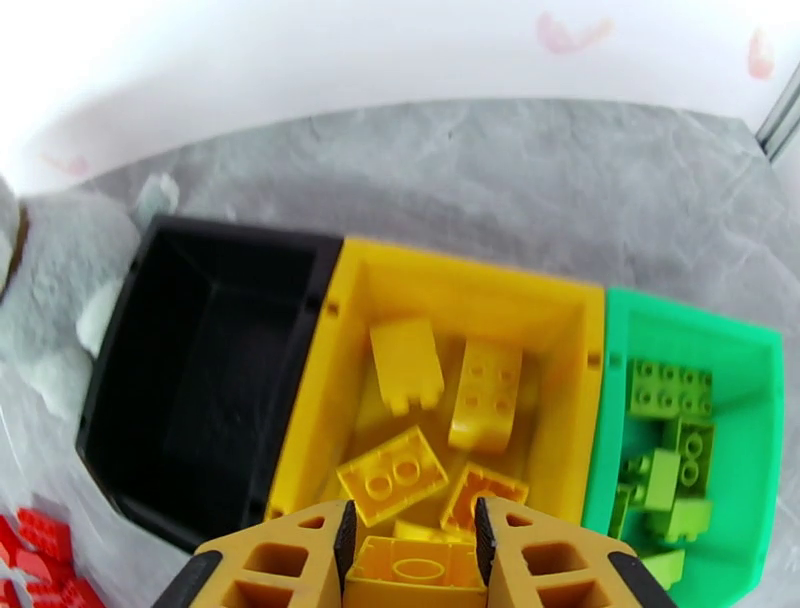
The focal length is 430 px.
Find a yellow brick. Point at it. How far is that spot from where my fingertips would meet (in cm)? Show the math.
Where the fingertips would meet: at (419, 517), depth ≈ 9.0 cm
Yellow brick: at (404, 347), depth ≈ 21.3 cm
Ahead = object depth − fingertip depth = 21.3 − 9.0 = 12.3 cm
Right of the fingertips ≈ -0.5 cm
Down from the fingertips ≈ -2.9 cm
Distance = √(ahead² + right² + down²) = √(12.3² + (-0.5)² + (-2.9)²) = 12.6 cm
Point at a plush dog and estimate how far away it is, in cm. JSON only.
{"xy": [68, 245], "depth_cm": 18.7}
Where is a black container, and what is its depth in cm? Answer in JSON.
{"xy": [198, 368], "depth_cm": 24.7}
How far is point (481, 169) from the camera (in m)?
0.294
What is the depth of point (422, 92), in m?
0.316
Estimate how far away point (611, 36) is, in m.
0.255
